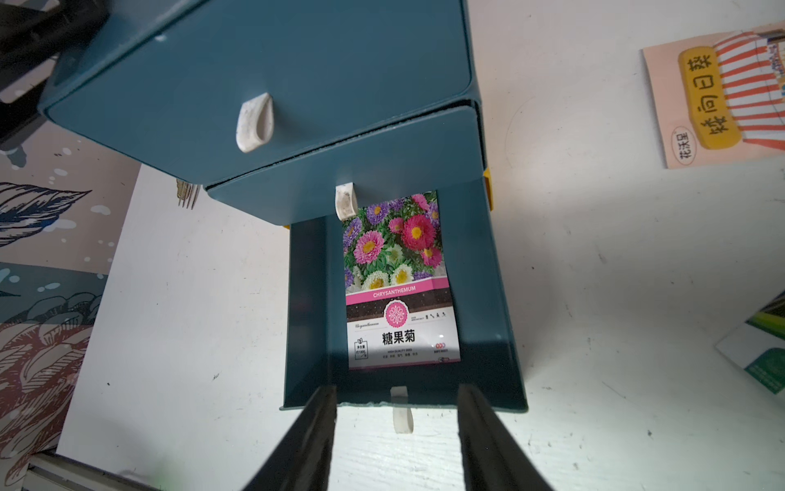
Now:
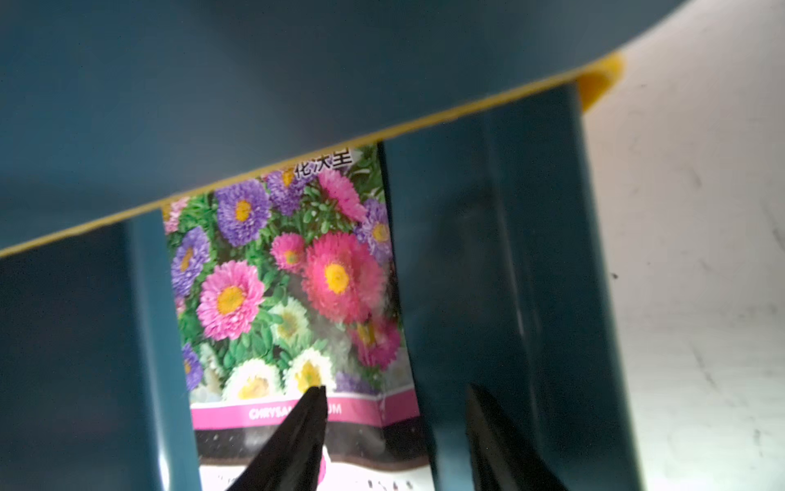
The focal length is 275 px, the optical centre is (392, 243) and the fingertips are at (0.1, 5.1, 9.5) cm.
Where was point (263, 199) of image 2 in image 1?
[386, 205]
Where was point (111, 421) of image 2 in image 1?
[310, 306]
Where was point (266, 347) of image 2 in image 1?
[383, 265]
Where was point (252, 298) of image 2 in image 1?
[378, 245]
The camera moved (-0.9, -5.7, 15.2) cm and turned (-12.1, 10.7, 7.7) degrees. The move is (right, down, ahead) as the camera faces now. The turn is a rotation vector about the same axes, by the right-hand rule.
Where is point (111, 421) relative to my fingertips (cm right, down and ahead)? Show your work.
Same point in image 1: (310, 306)
Lens distortion: small
With the camera's turn undone = (310, 306) rotated by (12.1, -10.7, -7.7) degrees = (260, 264)
Parallax in y = 264 - 421 = -157 px
Pixels from centre = 264 - 243 = 21 px
Depth = (focal length * move down - pixels from centre * move ahead) / parallax = (275 * (-5.7) - 21 * 15.2) / (-157) = (-1567.5 - 319.2) / (-157) = -1886.7 / (-157) = 12.0 cm
Right of the camera: about -12.3 cm
Down from the camera: about 7.3 cm
Offset = (right, down, depth) - fingertips = (-12.3, 7.3, 12.0) - (0.1, 5.1, 9.5) = (-12.4, 2.2, 2.5) cm
Would closing now pinch that exact spot? no
